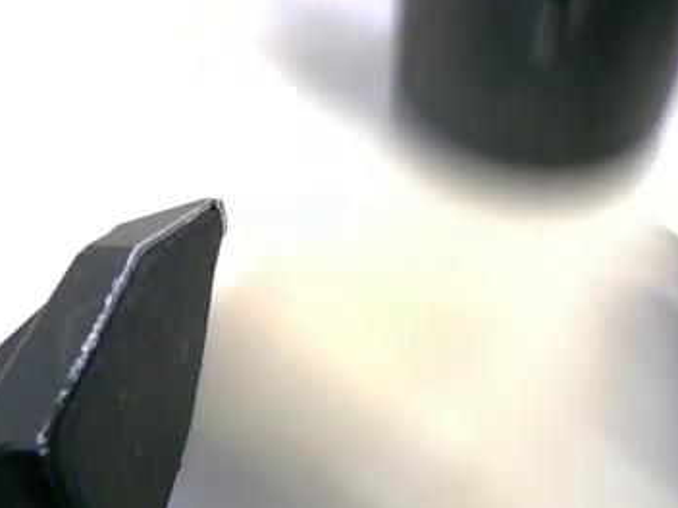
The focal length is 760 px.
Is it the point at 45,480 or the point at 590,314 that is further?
the point at 590,314

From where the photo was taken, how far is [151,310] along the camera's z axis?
0.078 meters

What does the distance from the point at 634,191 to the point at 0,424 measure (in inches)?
3.61

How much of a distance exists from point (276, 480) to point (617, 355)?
0.046m

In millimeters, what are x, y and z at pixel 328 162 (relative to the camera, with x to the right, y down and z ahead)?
(-1, -14, 119)

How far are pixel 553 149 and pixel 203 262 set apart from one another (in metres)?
0.052

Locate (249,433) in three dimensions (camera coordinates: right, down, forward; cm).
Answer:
(-1.0, 2.2, 9.6)

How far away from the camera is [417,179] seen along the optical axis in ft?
0.383

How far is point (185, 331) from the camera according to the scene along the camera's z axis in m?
0.087

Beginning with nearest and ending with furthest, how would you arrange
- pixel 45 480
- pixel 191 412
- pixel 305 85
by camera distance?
1. pixel 45 480
2. pixel 191 412
3. pixel 305 85

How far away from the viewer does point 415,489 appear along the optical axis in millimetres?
91

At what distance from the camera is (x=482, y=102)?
0.104m

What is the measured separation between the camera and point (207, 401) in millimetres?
99

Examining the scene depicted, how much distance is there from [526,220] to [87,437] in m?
0.070

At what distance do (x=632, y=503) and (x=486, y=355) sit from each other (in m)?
0.025

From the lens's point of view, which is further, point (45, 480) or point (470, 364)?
point (470, 364)

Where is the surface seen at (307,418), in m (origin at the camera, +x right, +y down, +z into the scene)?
(-0.004, 0.020, 0.097)

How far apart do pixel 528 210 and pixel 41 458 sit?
76 millimetres

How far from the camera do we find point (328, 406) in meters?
0.097

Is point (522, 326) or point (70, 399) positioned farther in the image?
point (522, 326)

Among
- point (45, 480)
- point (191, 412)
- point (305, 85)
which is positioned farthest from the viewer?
point (305, 85)

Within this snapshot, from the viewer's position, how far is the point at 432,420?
0.313ft

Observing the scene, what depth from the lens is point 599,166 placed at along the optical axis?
0.365ft
